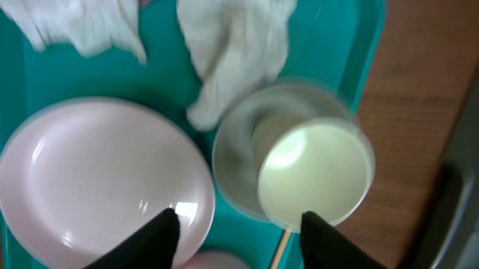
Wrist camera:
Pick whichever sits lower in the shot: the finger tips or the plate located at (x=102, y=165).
the finger tips
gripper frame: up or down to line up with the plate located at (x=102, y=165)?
down
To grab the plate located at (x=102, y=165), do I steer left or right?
left
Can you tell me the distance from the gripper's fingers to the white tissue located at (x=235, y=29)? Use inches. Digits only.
5.1
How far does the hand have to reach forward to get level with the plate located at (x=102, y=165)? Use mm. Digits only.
118
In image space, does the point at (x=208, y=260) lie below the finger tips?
yes
